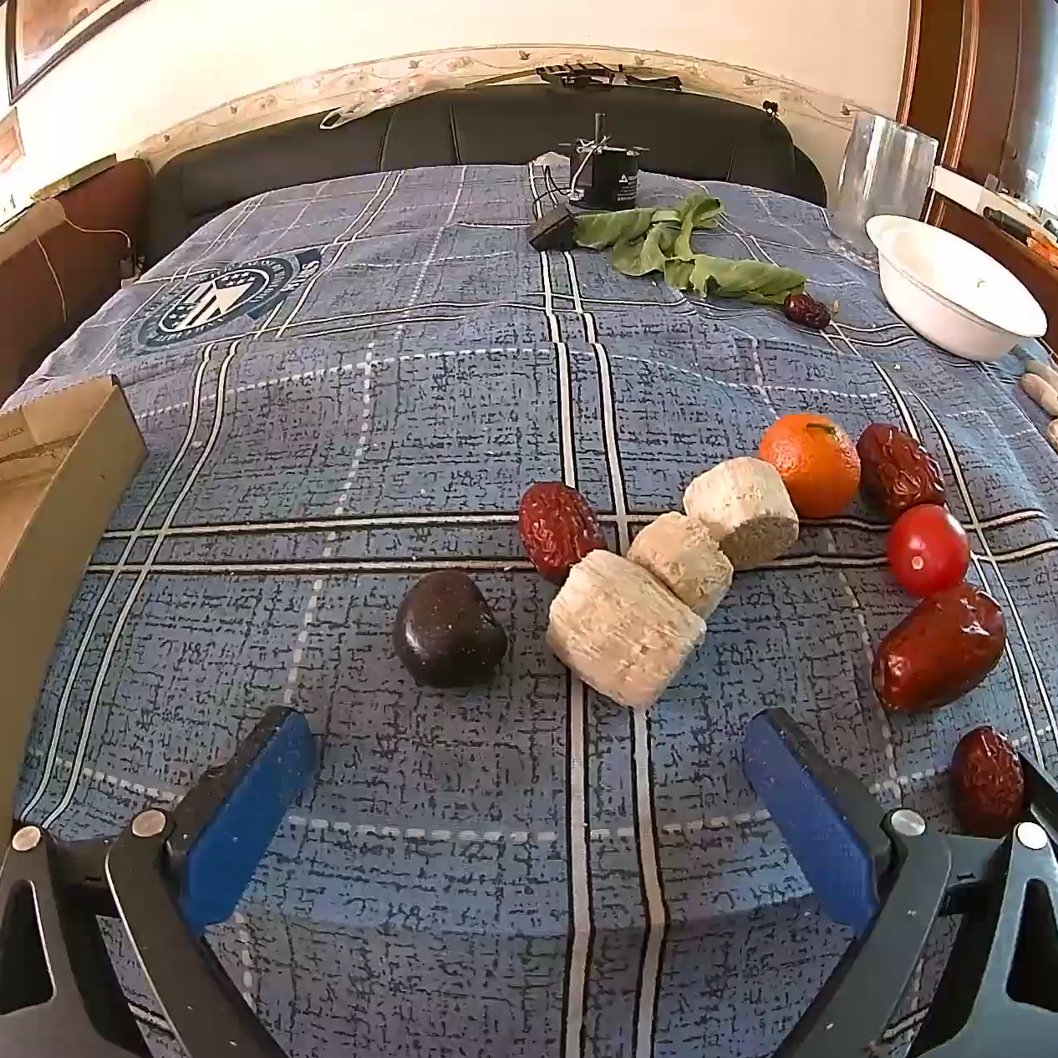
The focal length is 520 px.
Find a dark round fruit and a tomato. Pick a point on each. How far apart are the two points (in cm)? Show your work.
Dark round fruit: pixel (451, 630), depth ≈ 11.1 cm
Tomato: pixel (928, 548), depth ≈ 11.8 cm
Gap across the image ≈ 13.6 cm
Depth gap = 11.8 − 11.1 = 0.7 cm
Total distance = √(gap across the image² + depth gap²) = √(13.6² + 0.7²) = 13.6 cm
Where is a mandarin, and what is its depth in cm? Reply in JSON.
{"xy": [811, 467], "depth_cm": 13.6}
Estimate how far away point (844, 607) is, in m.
0.131
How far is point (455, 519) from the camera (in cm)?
15.0
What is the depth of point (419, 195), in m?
0.388
